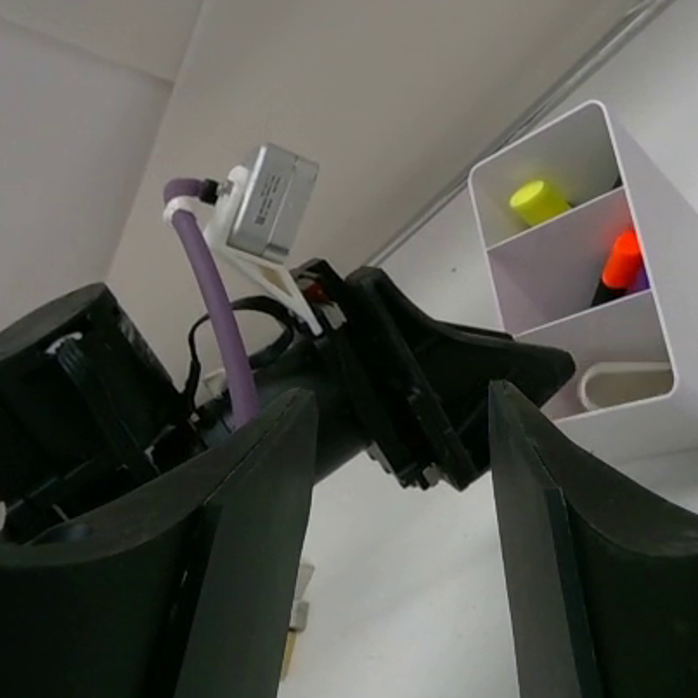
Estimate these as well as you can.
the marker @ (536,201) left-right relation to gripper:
Right
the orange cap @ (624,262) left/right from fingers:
Right by 4in
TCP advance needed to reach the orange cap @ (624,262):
7in
